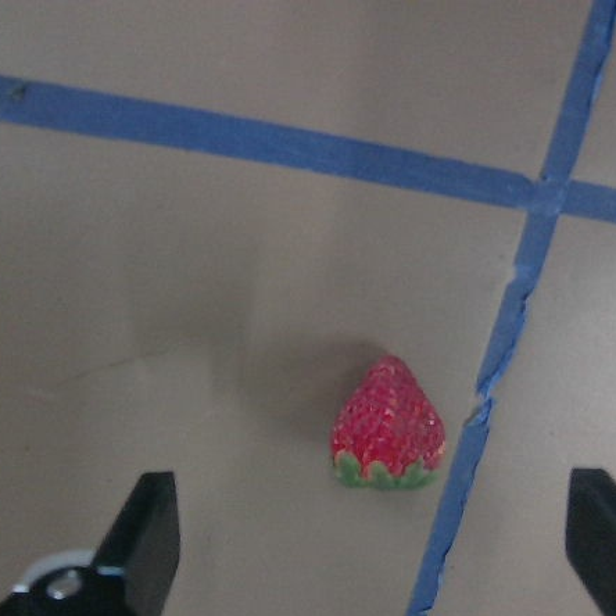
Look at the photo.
Edge to edge, the strawberry spans three centimetres.
